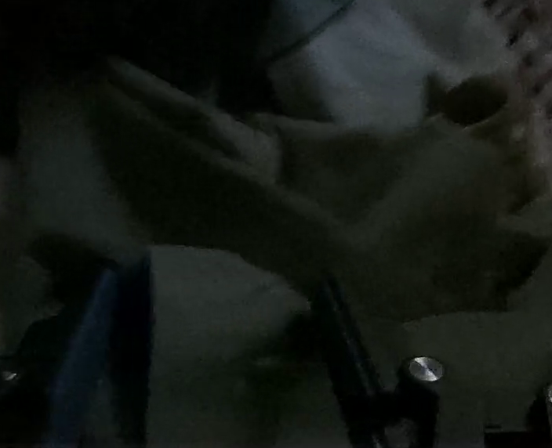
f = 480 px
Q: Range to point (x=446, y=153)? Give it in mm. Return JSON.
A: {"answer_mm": 193}
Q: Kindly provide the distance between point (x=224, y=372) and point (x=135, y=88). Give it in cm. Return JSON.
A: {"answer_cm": 8}
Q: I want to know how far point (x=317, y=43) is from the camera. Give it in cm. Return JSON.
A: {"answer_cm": 21}
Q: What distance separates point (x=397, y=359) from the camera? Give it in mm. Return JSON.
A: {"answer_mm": 89}
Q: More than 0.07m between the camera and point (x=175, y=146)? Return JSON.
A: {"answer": true}
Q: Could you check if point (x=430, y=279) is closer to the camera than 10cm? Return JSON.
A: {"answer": false}
